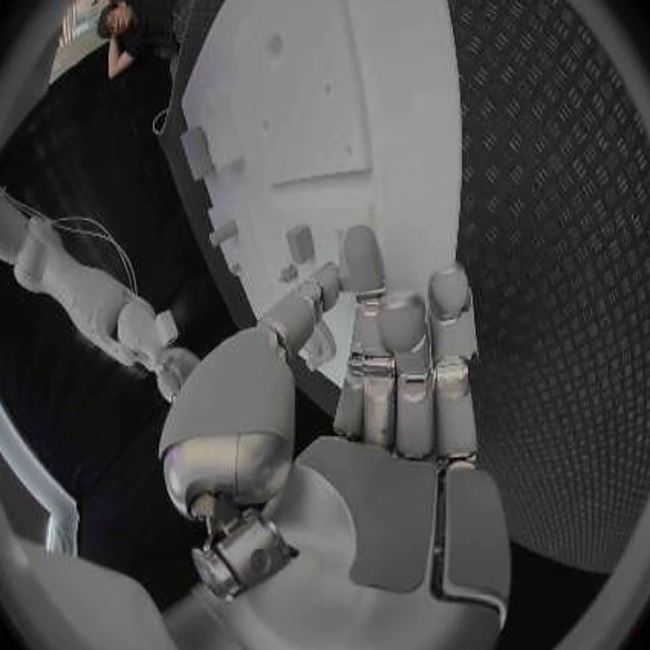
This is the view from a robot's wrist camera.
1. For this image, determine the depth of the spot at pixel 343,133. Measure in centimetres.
10.0 centimetres.
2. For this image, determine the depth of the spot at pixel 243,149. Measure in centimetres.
17.8 centimetres.
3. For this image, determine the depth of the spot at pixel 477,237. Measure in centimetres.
8.9 centimetres.
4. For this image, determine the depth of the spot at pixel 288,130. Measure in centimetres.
12.4 centimetres.
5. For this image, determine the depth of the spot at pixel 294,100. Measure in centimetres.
10.6 centimetres.
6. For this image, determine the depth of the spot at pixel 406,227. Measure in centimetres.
11.3 centimetres.
